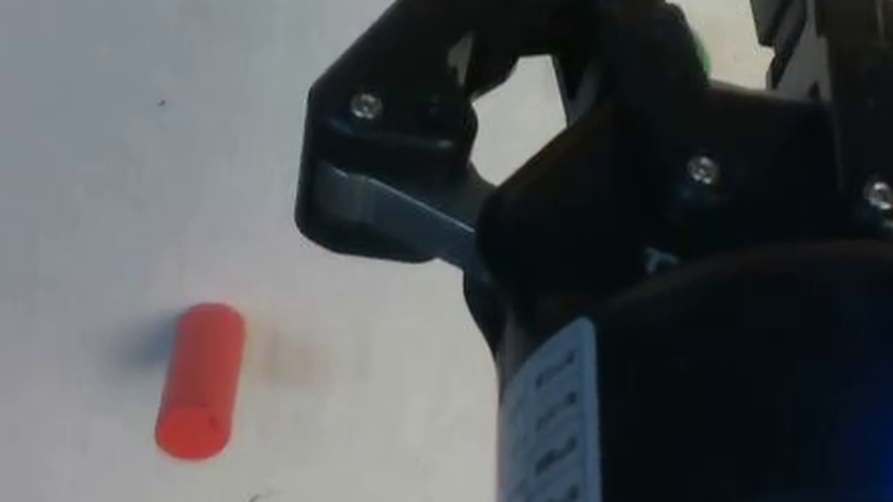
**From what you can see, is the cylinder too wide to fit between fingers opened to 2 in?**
no

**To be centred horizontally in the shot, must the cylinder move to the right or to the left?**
right

